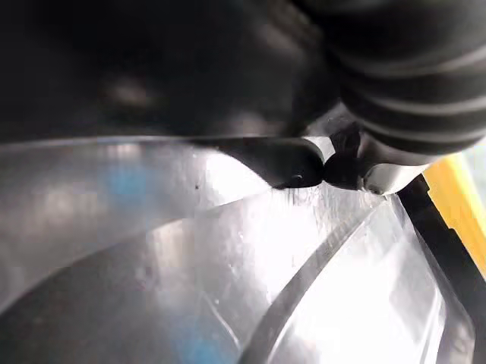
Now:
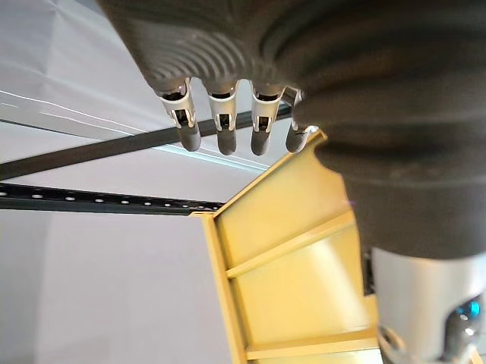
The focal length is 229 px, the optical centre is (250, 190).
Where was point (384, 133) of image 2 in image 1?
on the gripper
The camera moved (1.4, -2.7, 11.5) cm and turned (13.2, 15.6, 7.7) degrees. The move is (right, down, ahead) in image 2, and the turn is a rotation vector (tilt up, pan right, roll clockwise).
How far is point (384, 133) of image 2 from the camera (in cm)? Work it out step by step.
In image 1: it moves with the camera, so can't triangulate
Depth by eye: about 5.7 cm
